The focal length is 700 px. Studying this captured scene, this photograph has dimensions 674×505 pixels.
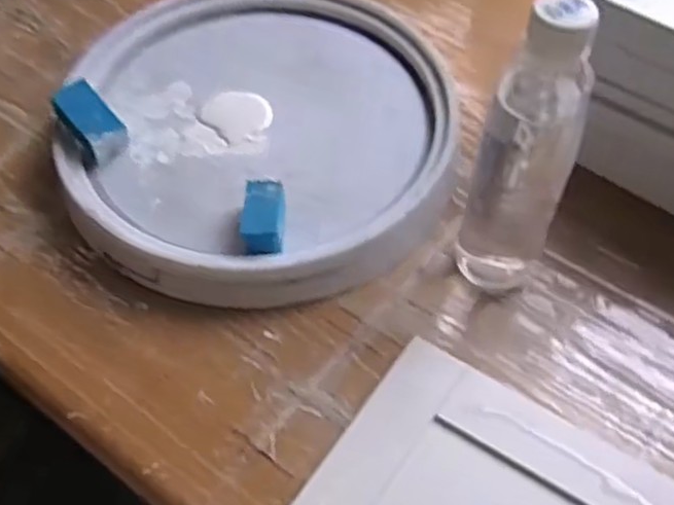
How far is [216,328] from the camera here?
0.475 meters

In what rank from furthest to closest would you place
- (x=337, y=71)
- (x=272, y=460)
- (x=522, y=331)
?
(x=337, y=71) > (x=522, y=331) > (x=272, y=460)

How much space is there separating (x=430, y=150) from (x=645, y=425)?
24.3 cm

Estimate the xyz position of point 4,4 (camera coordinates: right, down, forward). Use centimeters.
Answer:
(-30.0, -21.5, 69.1)

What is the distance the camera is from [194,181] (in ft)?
1.749

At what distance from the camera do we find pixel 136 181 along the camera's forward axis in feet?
1.734

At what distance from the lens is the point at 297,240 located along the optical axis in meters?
0.496

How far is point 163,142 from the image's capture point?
1.805ft

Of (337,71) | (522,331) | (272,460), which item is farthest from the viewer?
(337,71)

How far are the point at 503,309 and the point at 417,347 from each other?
0.244 feet

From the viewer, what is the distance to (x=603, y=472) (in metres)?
0.399

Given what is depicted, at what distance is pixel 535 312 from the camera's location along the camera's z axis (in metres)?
0.480

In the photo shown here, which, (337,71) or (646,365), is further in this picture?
(337,71)

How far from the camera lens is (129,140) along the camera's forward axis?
0.545m

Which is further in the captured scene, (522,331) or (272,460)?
(522,331)

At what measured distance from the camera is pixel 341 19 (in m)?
0.630

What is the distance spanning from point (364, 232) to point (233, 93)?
17.4 centimetres

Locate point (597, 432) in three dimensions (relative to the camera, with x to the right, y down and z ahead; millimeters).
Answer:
(161, 113, 419)

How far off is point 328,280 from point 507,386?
14.1cm

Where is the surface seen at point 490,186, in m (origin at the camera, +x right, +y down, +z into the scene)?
(0.091, -0.035, 0.428)

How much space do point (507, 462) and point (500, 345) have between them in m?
0.088

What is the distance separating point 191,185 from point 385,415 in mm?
228

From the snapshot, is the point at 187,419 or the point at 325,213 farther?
the point at 325,213
